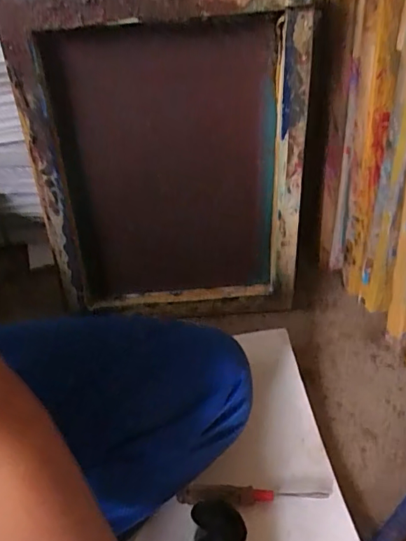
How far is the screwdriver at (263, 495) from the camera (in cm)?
55.7
